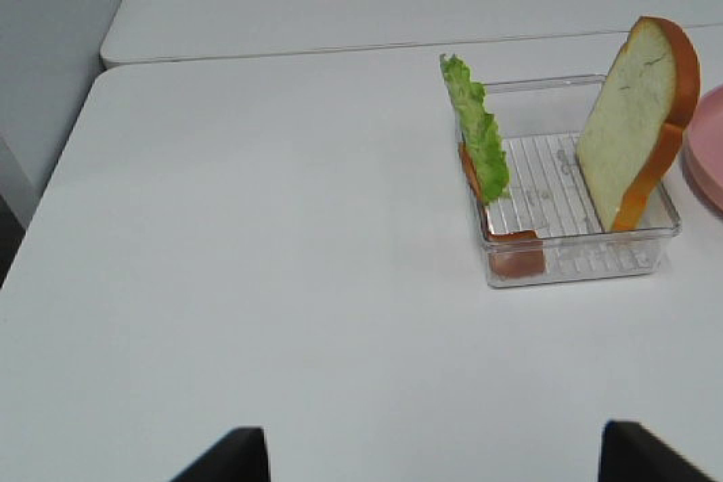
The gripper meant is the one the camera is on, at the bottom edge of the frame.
* **fingertip distance (the crust at (687, 88)):** 37 cm
